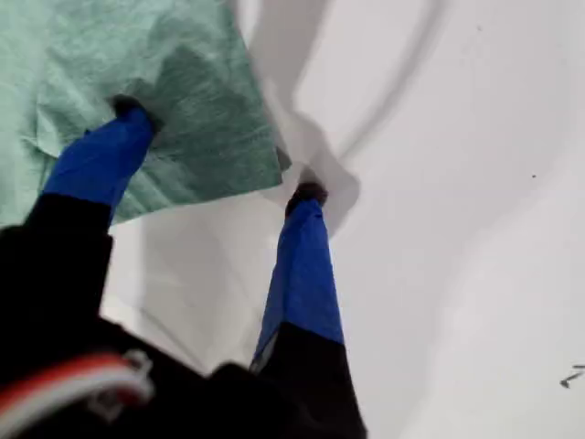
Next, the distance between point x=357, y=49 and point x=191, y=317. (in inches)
6.7
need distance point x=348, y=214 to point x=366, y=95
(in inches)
2.1
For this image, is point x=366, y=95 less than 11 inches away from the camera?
Yes.
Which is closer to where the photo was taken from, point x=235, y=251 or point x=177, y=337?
point x=235, y=251
